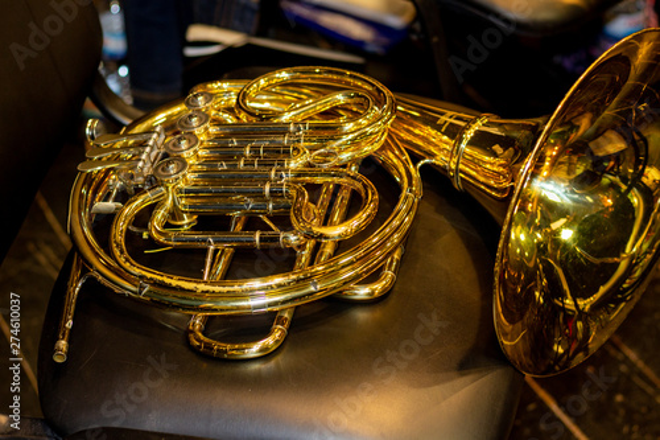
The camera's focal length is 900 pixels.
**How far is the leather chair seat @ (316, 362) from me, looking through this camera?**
Roughly 81.2cm from the viewpoint.

